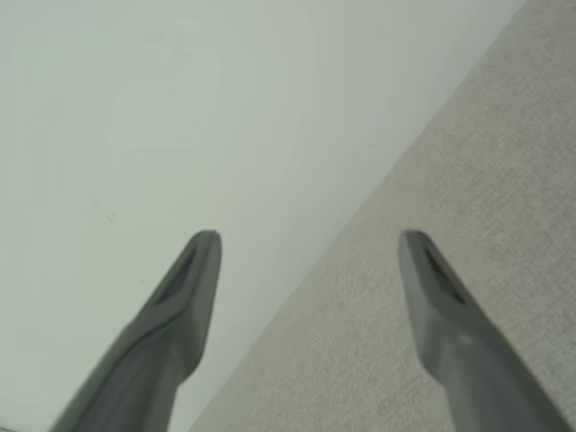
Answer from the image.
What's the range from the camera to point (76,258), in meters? roughly 0.784 meters
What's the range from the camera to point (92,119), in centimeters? roughly 65.1 centimeters
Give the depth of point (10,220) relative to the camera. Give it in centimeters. roughly 75.3 centimeters
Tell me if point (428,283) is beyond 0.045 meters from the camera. yep
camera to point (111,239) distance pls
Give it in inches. roughly 29.8 inches
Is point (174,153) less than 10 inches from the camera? nope
